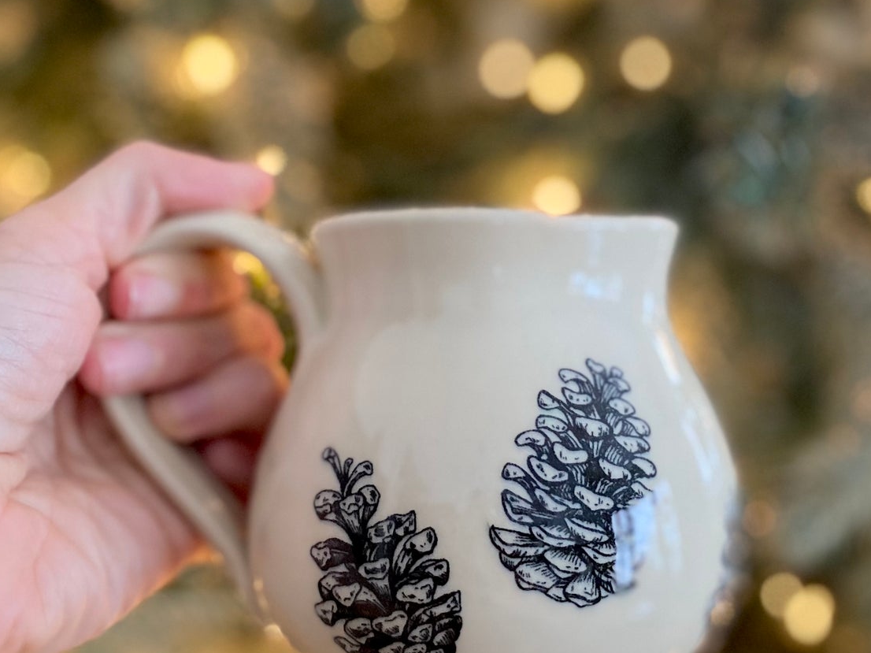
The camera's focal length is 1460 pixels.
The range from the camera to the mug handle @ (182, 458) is 13 inches.
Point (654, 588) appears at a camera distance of 11 inches.
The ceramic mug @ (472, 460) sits 11 inches from the camera.
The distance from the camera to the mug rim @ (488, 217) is 11 inches.
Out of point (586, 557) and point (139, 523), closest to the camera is point (586, 557).
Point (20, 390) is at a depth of 12 inches.
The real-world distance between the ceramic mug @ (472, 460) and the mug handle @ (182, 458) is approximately 3 inches.
